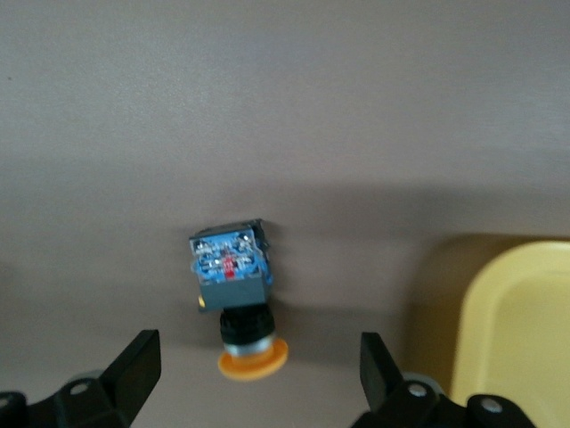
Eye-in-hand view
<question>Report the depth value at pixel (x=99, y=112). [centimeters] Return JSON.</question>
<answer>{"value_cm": 19.0}</answer>
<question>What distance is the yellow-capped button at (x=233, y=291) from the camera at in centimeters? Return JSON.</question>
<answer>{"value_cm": 17.1}</answer>
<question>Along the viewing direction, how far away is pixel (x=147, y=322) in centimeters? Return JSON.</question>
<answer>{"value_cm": 21.2}</answer>
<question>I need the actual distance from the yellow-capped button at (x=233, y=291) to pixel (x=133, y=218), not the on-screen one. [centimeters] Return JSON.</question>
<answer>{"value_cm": 7.9}</answer>
